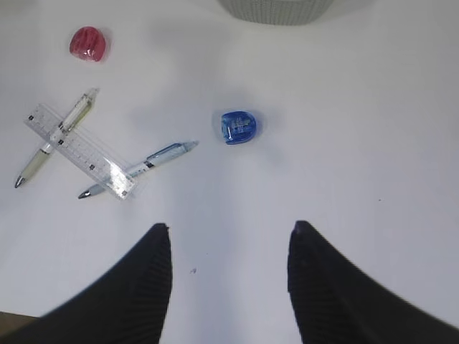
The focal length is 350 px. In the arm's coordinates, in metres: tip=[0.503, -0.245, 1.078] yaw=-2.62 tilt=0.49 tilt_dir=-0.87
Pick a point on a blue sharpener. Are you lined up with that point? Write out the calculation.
Blue sharpener: at (238, 127)
Spot straight below the gripper: (246, 194)
Error right in the image ≈ -0.008 m
Error up in the image ≈ 0.077 m
Image right, in the arm's axes = (cos(yaw), sin(yaw)) = (cos(-2.62), sin(-2.62)) = (-0.867, -0.498)
Image up, in the arm's axes = (-sin(yaw), cos(yaw)) = (0.498, -0.867)
Move = error right * image right + error up * image up = -0.008 * (-0.867, -0.498) + 0.077 * (0.498, -0.867) = (0.045, -0.063) m
Target = tip + move = (0.503, -0.245) + (0.045, -0.063) = (0.548, -0.308) m
Distance to move = sqrt(0.045^2 + (-0.063)^2) = 0.077 m
Lined up (within 0.02 m)? 0.077 >= 0.02, so no
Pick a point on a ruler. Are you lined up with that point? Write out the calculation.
Ruler: at (79, 150)
Spot straight below the gripper: (246, 194)
Error right in the image ≈ -0.200 m
Error up in the image ≈ 0.054 m
Image right, in the arm's axes = (cos(yaw), sin(yaw)) = (cos(-2.62), sin(-2.62)) = (-0.867, -0.498)
Image up, in the arm's axes = (-sin(yaw), cos(yaw)) = (0.498, -0.867)
Move = error right * image right + error up * image up = -0.200 * (-0.867, -0.498) + 0.054 * (0.498, -0.867) = (0.200, 0.053) m
Target = tip + move = (0.503, -0.245) + (0.200, 0.053) = (0.703, -0.192) m
Distance to move = sqrt(0.200^2 + 0.053^2) = 0.207 m
Lined up (within 0.02 m)? 0.207 >= 0.02, so no
